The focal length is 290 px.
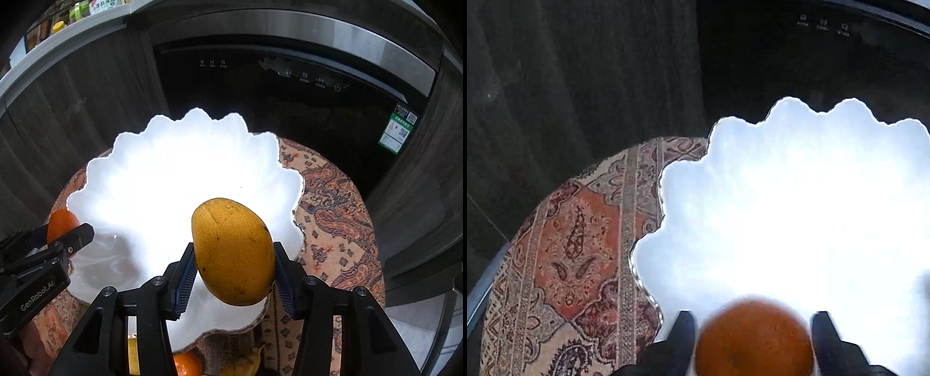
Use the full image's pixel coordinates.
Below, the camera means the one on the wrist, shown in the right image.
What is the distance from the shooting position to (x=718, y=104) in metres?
0.518

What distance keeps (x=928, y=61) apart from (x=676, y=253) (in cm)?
35.5

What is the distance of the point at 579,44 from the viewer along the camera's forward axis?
1.069ft

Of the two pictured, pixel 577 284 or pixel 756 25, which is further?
pixel 756 25

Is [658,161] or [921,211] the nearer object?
[921,211]

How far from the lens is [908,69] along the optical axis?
273 millimetres

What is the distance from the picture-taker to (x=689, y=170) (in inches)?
7.88

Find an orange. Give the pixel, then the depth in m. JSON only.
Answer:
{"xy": [755, 358], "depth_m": 0.074}

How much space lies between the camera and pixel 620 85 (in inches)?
16.47

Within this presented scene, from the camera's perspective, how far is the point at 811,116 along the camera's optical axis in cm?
23.3

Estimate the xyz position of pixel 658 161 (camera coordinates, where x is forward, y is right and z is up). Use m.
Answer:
(0.308, -0.043, 0.029)

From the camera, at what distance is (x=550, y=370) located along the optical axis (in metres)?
0.168

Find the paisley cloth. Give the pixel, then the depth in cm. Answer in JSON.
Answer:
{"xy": [568, 254], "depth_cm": 24.0}

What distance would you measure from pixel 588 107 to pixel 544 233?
0.650 feet

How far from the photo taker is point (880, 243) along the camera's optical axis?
0.196 m

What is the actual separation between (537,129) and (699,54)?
284mm

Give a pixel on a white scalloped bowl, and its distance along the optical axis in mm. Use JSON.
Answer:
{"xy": [851, 189], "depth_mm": 225}

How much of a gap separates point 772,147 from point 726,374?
18.7 centimetres

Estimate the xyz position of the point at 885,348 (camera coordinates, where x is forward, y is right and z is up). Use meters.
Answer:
(0.142, 0.123, -0.105)
